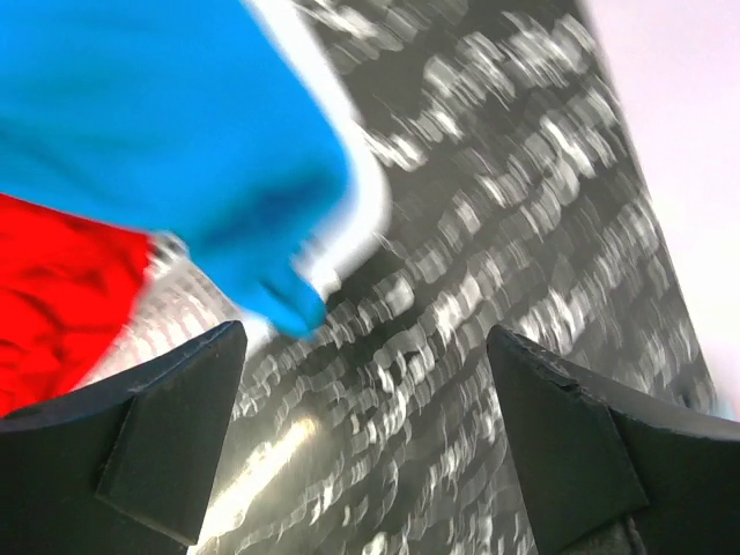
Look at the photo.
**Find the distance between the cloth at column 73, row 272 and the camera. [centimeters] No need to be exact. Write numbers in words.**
twenty-six centimetres

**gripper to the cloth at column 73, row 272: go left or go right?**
left

